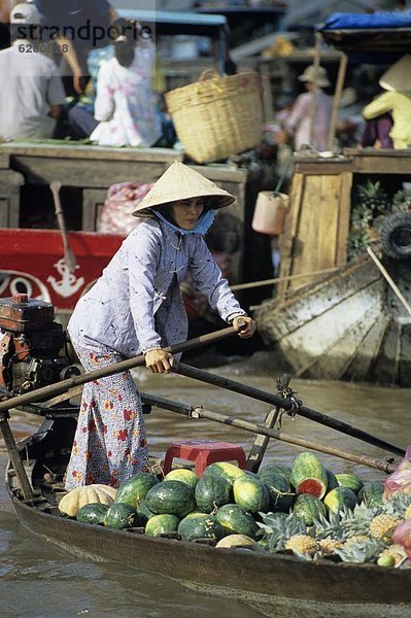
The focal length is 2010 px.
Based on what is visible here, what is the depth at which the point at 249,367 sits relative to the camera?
1807 centimetres

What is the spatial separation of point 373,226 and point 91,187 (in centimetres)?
283

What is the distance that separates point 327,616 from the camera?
24.2 feet

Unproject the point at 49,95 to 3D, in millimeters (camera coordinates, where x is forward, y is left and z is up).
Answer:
(18756, 1455, 1999)

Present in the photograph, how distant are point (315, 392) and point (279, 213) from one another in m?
1.76

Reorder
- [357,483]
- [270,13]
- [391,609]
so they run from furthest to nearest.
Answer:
[270,13], [357,483], [391,609]

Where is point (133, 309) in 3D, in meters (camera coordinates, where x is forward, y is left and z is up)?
(9.17, 0.33, 0.00)

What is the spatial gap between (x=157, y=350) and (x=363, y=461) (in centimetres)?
106

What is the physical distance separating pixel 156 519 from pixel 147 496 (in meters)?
0.18

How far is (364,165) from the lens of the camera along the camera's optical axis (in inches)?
671

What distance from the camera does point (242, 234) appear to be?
1817cm

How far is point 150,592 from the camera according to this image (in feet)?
27.7

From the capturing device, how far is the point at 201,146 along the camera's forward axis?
709 inches

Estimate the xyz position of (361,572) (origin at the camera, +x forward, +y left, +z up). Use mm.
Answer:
(7092, -550, -931)

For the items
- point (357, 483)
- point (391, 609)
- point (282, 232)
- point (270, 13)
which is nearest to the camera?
point (391, 609)

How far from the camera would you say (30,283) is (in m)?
17.6

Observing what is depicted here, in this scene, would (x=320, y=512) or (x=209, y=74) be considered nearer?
(x=320, y=512)

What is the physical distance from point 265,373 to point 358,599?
10.7 metres

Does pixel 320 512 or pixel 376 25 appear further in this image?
pixel 376 25

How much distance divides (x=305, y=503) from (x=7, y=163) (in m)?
10.2

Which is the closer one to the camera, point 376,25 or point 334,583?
point 334,583

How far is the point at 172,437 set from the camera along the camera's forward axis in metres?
14.0

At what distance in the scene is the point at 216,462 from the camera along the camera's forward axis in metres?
9.13
